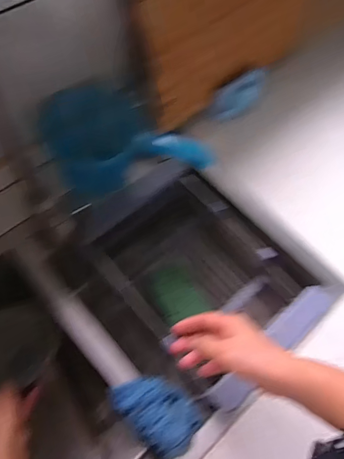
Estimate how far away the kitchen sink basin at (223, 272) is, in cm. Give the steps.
Opposite edges: (122, 189), (294, 348)
Real span: about 38.7 cm
Span in the image = sqrt((294 - 122)^2 + (348 - 189)^2) = 234 px
Focal length: about 380 px
Depth = focal length * real span / span in the image = 380 * 38.7 / 234 = 62.8 cm
